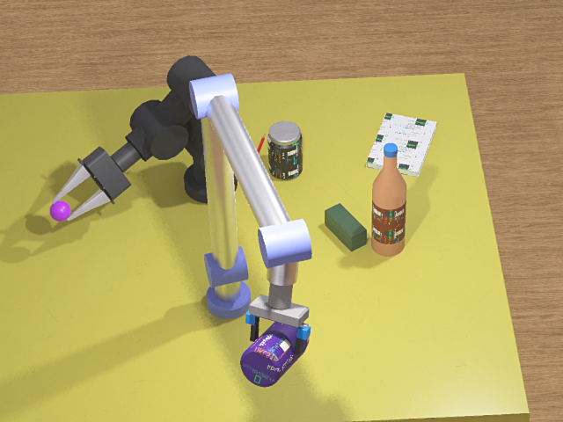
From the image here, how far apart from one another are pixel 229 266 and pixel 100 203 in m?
0.380

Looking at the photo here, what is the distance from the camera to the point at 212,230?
318.4 centimetres

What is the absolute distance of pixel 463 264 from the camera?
3442mm

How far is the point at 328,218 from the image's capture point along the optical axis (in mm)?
3510

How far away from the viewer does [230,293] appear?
3.312 metres

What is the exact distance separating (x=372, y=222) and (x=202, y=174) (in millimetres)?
431

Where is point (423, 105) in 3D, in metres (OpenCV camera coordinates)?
(0.357, -0.264, 3.833)

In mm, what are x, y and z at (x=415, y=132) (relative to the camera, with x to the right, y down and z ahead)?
(329, -193, 3739)

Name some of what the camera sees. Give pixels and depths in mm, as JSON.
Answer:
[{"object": "book", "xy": [407, 141], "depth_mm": 3717}]

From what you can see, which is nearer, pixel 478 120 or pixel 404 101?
pixel 404 101

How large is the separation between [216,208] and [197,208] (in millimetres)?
474

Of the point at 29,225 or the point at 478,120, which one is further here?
the point at 478,120

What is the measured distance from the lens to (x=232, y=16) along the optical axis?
539.9 centimetres

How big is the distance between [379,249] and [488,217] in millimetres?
283

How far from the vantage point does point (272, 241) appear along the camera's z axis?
106.11 inches

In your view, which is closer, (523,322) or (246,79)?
(523,322)

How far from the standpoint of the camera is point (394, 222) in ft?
11.124

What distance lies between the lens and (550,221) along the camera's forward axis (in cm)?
462.5
